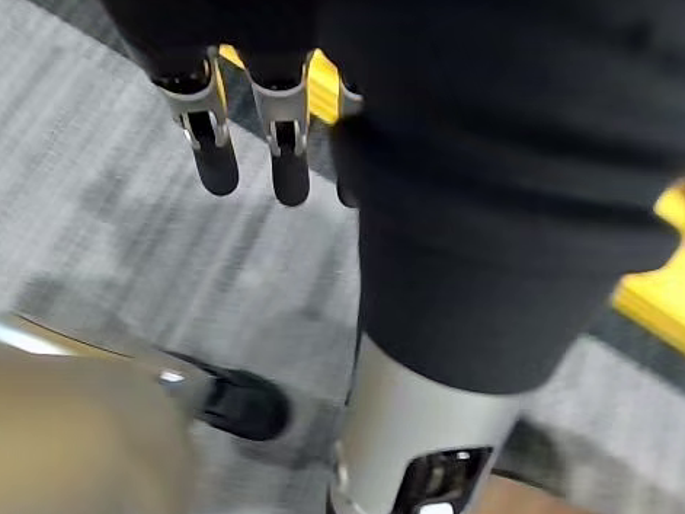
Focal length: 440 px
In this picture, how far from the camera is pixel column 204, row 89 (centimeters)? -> 14.2 centimeters.
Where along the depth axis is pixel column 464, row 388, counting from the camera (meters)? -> 0.064 meters.
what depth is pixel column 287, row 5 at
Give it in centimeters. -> 7.2 centimeters.
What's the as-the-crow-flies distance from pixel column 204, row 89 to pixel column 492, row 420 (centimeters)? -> 12.6 centimeters.
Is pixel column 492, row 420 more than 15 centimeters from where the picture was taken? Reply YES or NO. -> NO.
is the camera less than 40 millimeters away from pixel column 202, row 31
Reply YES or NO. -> NO.
